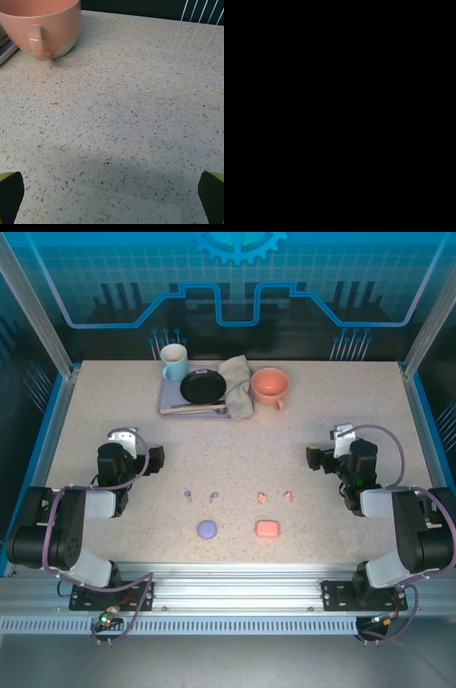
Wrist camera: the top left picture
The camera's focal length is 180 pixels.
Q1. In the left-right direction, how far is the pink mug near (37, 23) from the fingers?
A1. Left 8.7 cm

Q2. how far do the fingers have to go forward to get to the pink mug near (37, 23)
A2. About 17.6 cm

